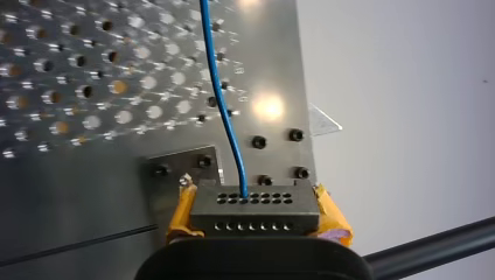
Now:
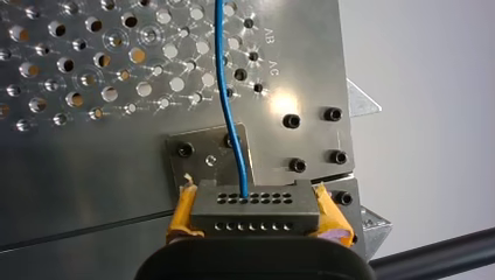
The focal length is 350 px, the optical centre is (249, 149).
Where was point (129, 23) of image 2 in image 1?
[111, 59]
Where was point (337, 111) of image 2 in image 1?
[300, 132]
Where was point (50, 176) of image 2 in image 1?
[37, 198]
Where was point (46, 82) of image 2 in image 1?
[33, 113]
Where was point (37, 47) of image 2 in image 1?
[26, 81]
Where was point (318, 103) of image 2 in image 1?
[282, 125]
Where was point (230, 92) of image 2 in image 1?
[204, 118]
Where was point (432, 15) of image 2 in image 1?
[384, 45]
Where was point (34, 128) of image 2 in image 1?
[21, 155]
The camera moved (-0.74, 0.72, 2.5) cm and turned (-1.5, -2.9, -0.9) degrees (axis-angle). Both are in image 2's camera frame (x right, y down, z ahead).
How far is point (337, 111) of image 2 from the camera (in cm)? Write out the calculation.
Match in image 1: (300, 132)
Lens distortion: small
Corrected for the turn = (300, 132) rotated by (1.5, 2.9, 0.9) degrees = (319, 124)
Parallax in x = 319 − 337 = -18 px
Pixels from centre = 319 − 249 = 70 px
Depth = (focal length × move right − pixels from centre × move ahead) / parallax = (350 × (-0.74) − 70 × 2.5) / (-18) = (-259 − 175) / (-18) = -434 / (-18) = 24.1 cm
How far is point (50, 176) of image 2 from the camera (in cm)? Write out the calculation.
Match in image 1: (37, 198)
Lens distortion: small
Corrected for the turn = (37, 198) rotated by (1.5, 2.9, 0.9) degrees = (60, 184)
Parallax in x = 60 − 50 = 10 px
Pixels from centre = 60 − 249 = -189 px
Depth = (focal length × move right − pixels from centre × move ahead) / parallax = (350 × (-0.74) − (-189) × 2.5) / 10 = (-259 − (-472.5)) / 10 = 213.5 / 10 = 21.4 cm
